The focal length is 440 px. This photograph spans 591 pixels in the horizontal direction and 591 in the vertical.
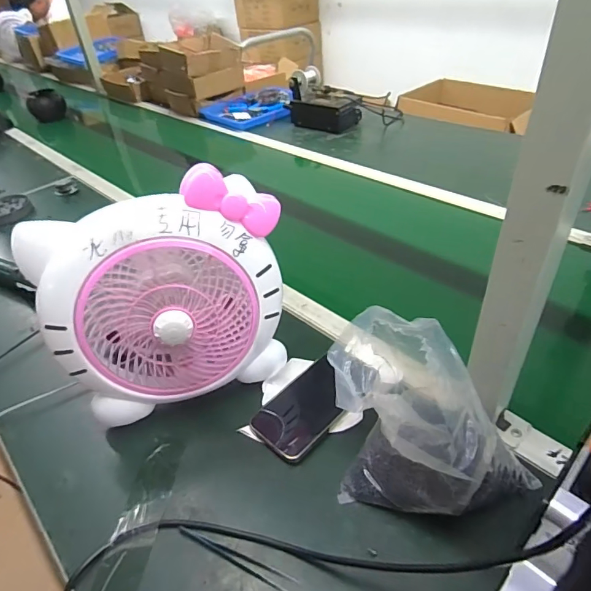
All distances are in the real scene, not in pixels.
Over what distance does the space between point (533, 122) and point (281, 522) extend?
1.351 feet

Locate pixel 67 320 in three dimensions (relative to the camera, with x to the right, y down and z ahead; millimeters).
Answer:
(-229, 25, 438)

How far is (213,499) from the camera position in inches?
18.06

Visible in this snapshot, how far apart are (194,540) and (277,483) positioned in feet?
0.324

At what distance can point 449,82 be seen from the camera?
7.861 feet

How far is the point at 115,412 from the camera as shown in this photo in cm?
52.1

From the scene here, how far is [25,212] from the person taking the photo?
3.498ft

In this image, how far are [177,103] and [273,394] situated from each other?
1320 millimetres

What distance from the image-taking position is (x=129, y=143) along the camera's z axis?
6.647ft

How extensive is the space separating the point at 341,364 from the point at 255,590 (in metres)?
0.218

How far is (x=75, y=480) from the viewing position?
1.615 ft

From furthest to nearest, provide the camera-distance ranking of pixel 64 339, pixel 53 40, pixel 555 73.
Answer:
pixel 53 40, pixel 64 339, pixel 555 73

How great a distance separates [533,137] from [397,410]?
247 millimetres

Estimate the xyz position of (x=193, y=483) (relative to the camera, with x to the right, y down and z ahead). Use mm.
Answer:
(-110, 204, 473)

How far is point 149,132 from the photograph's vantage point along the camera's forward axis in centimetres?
183.7

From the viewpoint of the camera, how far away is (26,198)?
107.4cm

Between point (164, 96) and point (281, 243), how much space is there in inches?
39.02

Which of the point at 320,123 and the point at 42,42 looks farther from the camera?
the point at 42,42

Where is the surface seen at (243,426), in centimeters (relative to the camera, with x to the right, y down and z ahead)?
(-6.0, 15.4, 51.2)

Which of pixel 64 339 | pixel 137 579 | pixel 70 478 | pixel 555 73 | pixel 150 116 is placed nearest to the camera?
pixel 555 73

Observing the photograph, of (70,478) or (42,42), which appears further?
(42,42)

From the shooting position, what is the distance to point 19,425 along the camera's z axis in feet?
1.812

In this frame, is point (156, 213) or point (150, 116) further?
point (150, 116)
